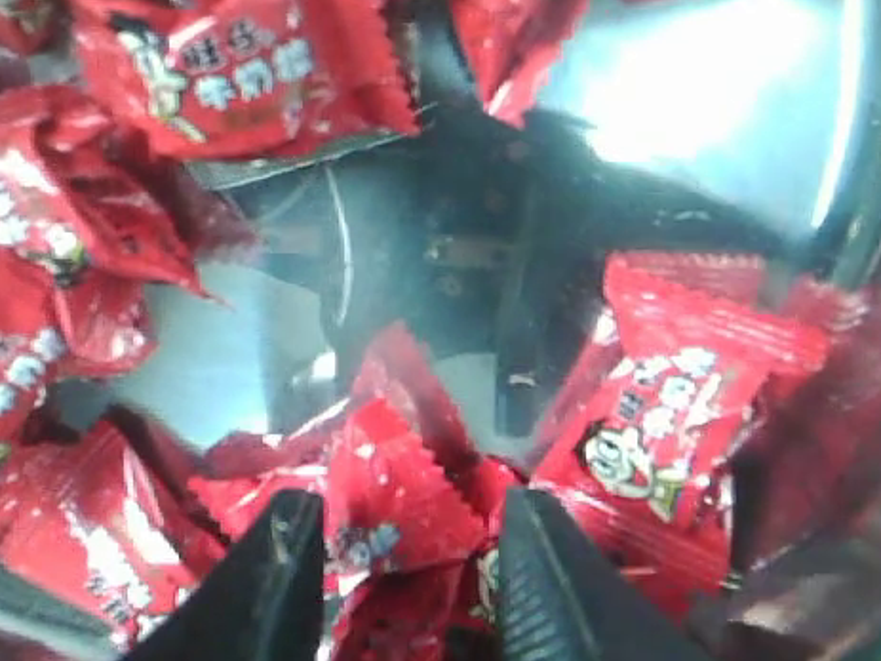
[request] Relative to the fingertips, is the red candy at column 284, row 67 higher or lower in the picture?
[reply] Higher
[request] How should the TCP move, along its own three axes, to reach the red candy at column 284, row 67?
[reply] 1.5cm to the left, 6.0cm up and 1.0cm forward
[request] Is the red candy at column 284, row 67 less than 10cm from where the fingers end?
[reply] Yes
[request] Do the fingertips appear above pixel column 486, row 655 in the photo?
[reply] Yes
